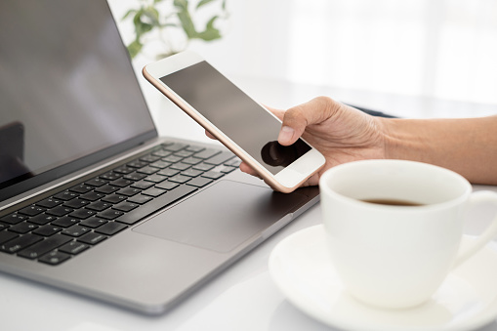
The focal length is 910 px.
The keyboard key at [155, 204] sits 646 mm from the camera.
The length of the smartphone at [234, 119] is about 140 mm.
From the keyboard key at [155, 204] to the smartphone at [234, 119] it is 89 mm.
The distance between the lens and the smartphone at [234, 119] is 679 mm.
